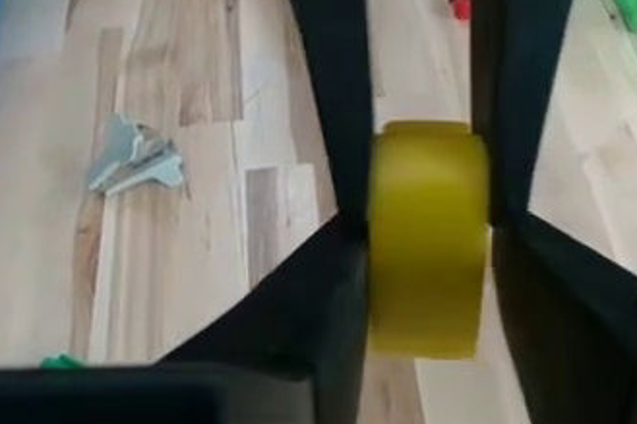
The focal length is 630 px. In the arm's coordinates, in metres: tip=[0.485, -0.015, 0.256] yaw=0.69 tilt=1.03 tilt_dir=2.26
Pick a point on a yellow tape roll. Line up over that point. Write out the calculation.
Yellow tape roll: at (426, 237)
Going straight down, the gripper lands at: (440, 227)
Gap right in the image: about -0.004 m
Gap up in the image: about -0.010 m
Image right, in the arm's axes = (cos(yaw), sin(yaw)) = (cos(0.69), sin(0.69)) = (0.771, 0.637)
Image up, in the arm's axes = (-sin(yaw), cos(yaw)) = (-0.637, 0.771)
Move = gap right * image right + gap up * image up = -0.004 * (0.771, 0.637) + (-0.010) * (-0.637, 0.771) = (0.003, -0.010) m
New position = tip + move = (0.485, -0.015) + (0.003, -0.010) = (0.488, -0.025) m
Distance to move = sqrt(0.003^2 + (-0.010)^2) = 0.010 m
Already lined up (within 0.02 m)? 0.010 < 0.02, so yes
